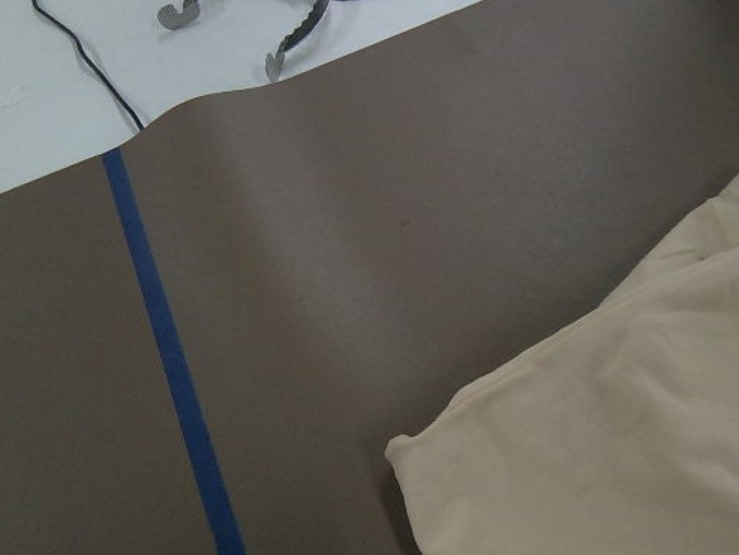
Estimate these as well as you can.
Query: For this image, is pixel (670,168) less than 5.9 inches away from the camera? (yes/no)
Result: No
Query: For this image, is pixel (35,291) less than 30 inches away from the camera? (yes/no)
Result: Yes
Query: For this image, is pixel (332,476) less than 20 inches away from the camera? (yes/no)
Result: Yes
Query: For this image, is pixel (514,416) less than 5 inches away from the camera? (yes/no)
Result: No
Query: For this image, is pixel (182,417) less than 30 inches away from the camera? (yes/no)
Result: Yes
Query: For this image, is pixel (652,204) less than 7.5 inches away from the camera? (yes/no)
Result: No
